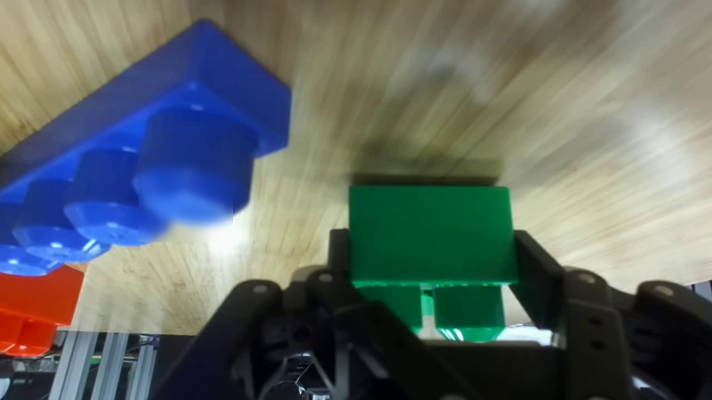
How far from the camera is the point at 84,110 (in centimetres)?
11.6

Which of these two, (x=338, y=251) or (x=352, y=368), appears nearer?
(x=352, y=368)

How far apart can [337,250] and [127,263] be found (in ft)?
0.68

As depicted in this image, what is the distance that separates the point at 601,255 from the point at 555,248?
37 millimetres

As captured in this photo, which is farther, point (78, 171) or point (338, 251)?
point (338, 251)

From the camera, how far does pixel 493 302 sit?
149mm

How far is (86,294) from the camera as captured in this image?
1.240 feet

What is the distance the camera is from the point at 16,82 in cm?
11.6

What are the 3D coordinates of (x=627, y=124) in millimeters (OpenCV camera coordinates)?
(85, -24, 128)

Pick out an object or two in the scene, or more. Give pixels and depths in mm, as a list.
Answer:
- green block (431, 234): 152 mm
- blue brick (233, 94): 96 mm

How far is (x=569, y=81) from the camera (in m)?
0.11

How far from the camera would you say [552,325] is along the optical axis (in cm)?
12.8

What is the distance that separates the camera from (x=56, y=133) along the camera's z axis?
0.12m

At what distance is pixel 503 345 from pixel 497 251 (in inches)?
2.27

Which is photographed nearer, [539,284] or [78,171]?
[78,171]

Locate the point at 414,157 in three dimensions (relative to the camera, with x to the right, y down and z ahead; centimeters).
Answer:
(2.1, -1.6, 14.7)

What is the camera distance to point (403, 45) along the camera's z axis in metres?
0.10
